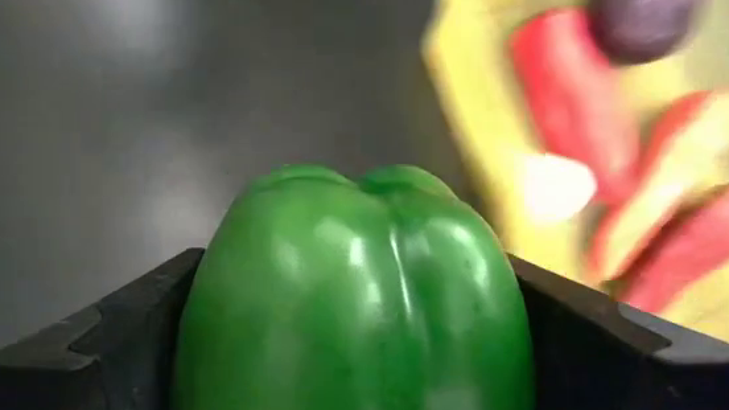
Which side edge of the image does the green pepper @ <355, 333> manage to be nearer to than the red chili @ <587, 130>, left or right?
left
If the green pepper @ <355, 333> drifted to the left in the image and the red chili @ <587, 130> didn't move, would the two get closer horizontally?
no
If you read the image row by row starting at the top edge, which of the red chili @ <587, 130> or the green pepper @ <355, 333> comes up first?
the red chili
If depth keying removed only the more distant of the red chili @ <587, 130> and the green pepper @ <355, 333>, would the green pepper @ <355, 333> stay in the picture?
yes
